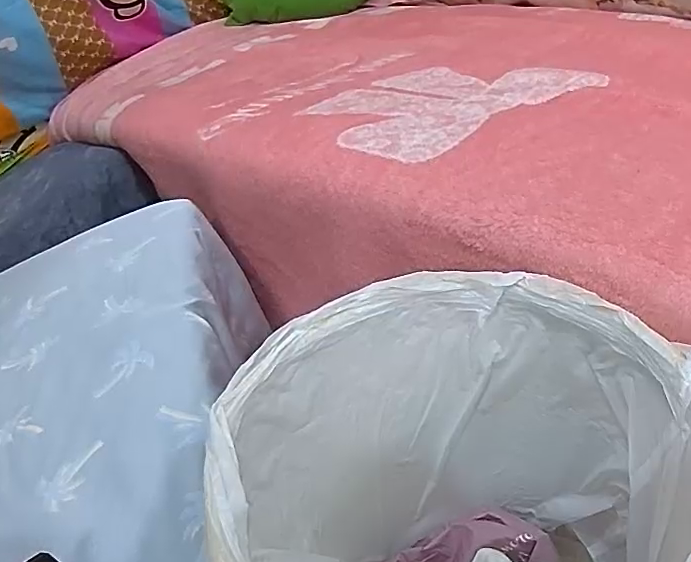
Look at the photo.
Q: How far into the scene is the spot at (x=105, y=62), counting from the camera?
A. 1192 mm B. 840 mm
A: A
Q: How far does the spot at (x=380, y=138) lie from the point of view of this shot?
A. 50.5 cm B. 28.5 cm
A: A
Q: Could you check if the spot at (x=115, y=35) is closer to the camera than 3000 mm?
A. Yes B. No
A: A
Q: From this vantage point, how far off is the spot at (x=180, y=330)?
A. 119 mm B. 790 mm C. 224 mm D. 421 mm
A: D
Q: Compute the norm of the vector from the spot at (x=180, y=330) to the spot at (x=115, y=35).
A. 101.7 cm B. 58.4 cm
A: A
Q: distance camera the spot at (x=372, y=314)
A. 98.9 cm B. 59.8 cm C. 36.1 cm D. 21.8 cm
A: C
